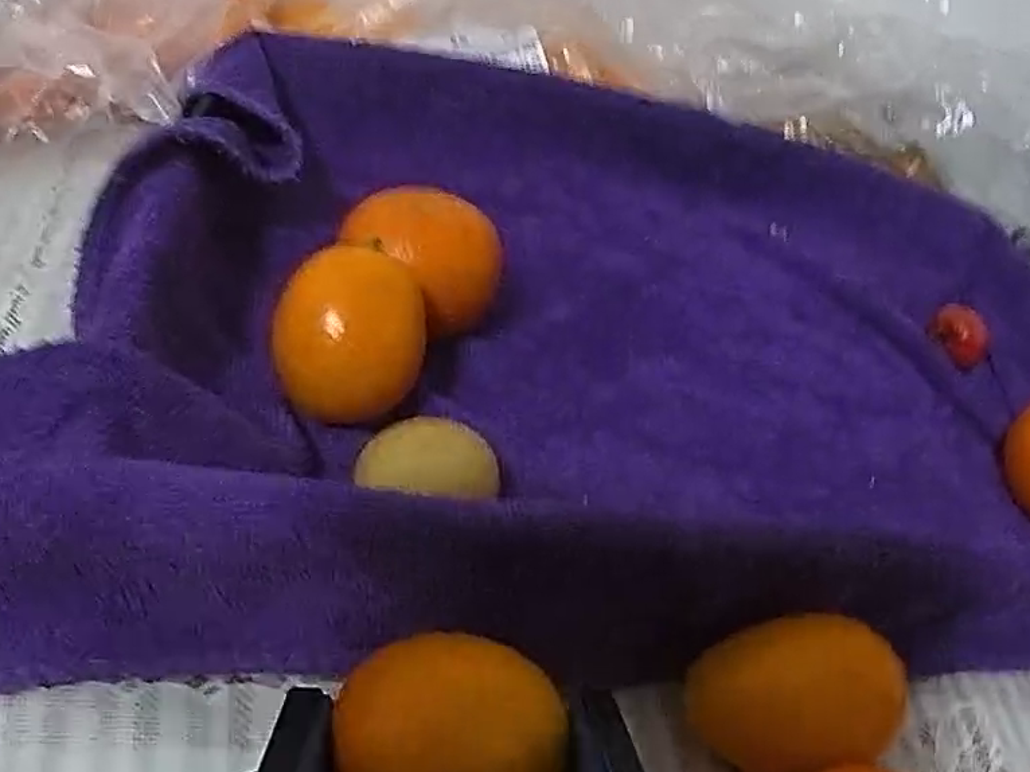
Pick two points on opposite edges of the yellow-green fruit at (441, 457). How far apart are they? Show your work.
Physical size ≈ 2.5 cm
Endpoints: (361, 448), (499, 464)
Apparent size = √((499 - 361)² + (464 - 448)²) = 139 px
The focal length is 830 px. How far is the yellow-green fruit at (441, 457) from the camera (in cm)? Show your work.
Depth = focal length × physical size / apparent size = 830 × 2.5 / 139 = 14.9 cm
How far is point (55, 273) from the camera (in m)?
0.194
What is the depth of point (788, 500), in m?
0.189
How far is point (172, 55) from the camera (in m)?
0.222
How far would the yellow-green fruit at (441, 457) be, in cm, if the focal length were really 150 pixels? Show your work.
Depth = focal length × physical size / apparent size = 150 × 2.5 / 139 = 2.7 cm
